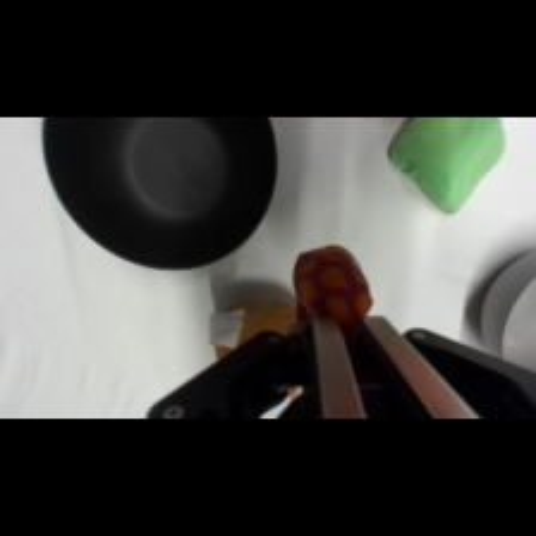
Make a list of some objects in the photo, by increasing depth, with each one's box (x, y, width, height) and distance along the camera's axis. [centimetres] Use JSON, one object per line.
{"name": "green cloth", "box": [390, 117, 115, 96], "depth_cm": 26.5}
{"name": "black bowl", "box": [43, 117, 235, 153], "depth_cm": 28.7}
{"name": "white round container", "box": [481, 251, 55, 108], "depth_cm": 31.0}

